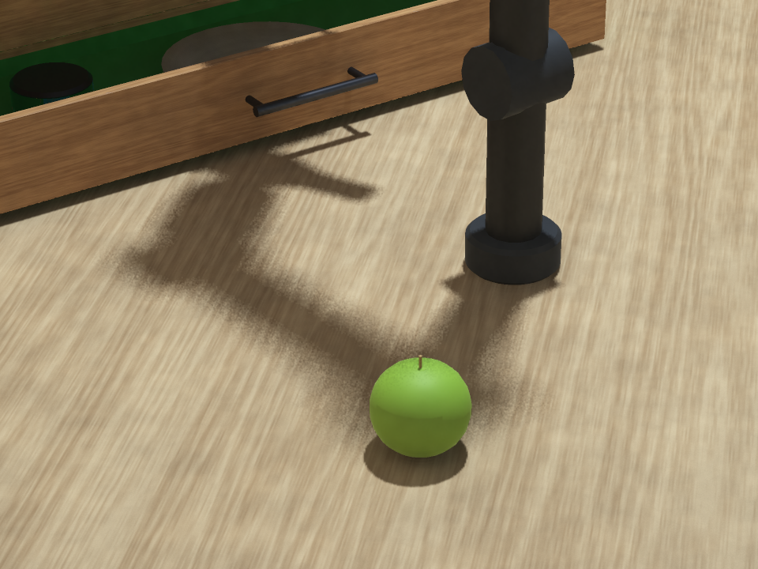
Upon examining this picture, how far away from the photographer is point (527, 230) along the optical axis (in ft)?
5.82

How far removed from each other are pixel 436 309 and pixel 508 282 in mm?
76

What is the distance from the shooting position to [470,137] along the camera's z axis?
2.05 m

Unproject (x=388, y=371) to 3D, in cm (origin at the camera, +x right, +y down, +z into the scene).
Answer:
(0.7, 6.6, 153.7)

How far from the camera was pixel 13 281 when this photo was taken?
179.6cm

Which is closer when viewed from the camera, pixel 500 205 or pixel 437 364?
pixel 437 364

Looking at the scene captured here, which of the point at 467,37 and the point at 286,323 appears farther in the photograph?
the point at 467,37

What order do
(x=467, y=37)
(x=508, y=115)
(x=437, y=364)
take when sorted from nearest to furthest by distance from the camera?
(x=437, y=364)
(x=508, y=115)
(x=467, y=37)

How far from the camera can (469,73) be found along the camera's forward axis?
1.72m

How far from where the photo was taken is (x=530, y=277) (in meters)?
1.78

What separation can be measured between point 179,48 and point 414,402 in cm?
78.6

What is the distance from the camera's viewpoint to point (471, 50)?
170.7 centimetres

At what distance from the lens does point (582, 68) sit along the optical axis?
2.19m

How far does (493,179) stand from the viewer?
1758 mm

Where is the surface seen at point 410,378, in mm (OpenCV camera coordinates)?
(24, 71, 1518)

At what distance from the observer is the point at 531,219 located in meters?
1.77

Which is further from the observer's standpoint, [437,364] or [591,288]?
[591,288]

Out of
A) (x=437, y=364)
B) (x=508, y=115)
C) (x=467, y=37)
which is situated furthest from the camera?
(x=467, y=37)

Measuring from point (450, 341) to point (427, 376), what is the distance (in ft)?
0.60

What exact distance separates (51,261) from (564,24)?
668mm

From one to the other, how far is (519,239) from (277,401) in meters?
0.29

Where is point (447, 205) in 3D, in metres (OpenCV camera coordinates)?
(0.065, -0.076, 1.917)

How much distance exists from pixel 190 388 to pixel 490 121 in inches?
13.77
